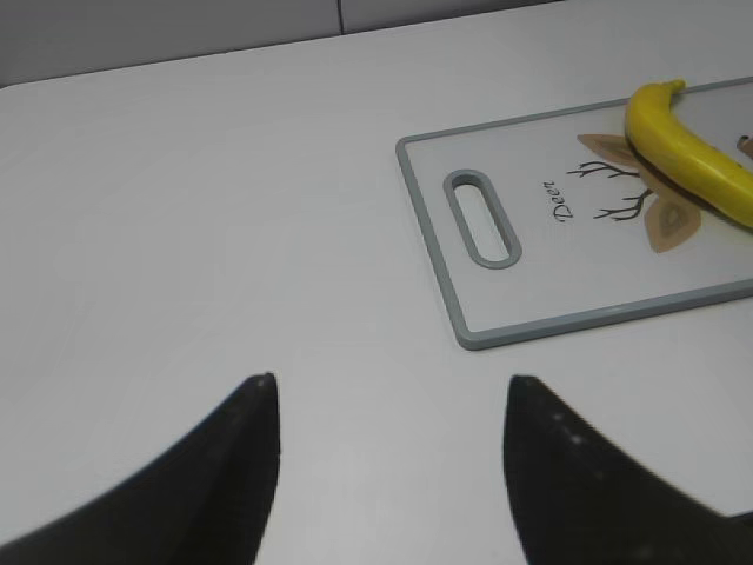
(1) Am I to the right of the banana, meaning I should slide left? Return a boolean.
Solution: false
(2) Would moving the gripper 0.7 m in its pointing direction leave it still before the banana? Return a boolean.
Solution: false
